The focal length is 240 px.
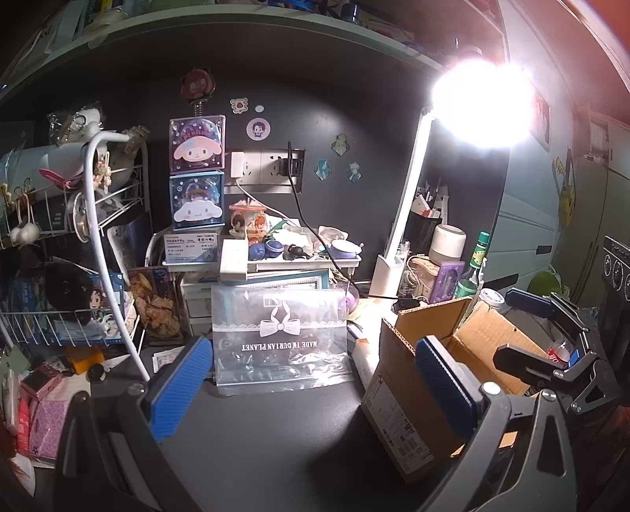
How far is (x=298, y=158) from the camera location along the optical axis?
495 millimetres

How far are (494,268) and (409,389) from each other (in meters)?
0.81

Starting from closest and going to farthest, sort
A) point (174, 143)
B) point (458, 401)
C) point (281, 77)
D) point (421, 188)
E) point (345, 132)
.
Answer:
point (458, 401)
point (174, 143)
point (281, 77)
point (345, 132)
point (421, 188)

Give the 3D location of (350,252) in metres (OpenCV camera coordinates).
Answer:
(0.063, -0.025, 0.418)

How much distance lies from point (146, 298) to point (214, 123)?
306 mm

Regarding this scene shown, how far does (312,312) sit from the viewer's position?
15.50 inches

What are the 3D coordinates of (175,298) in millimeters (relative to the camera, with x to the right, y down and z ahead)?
(-235, 55, 359)

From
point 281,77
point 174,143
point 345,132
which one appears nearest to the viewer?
point 174,143

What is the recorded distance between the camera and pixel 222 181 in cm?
34.3

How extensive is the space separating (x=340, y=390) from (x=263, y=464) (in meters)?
0.17

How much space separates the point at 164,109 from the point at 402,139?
0.57m

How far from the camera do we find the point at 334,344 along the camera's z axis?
39.8 centimetres

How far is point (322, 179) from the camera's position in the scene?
53.2 centimetres

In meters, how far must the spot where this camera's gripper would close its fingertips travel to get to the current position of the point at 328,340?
0.28

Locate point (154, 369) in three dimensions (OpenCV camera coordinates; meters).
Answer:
(-0.273, 0.176, 0.319)

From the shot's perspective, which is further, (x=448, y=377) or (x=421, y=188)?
(x=421, y=188)

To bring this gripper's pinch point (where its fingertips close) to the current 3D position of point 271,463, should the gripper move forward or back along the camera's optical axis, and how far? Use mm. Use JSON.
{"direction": "forward", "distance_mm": 94}

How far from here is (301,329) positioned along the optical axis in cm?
38.3

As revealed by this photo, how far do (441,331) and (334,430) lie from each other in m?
0.20

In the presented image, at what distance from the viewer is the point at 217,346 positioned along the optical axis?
0.33 meters

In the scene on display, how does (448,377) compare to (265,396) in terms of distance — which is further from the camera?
(265,396)

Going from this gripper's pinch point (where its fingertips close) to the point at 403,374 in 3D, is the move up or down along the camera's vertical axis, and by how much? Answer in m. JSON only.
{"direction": "down", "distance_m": 0.073}

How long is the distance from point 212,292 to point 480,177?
65.7 cm

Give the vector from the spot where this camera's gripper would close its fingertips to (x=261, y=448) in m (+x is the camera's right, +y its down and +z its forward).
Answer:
(-0.068, 0.201, 0.113)

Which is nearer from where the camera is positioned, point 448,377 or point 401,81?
point 448,377

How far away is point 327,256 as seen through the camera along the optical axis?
43.1cm

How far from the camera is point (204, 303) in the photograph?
1.240 ft
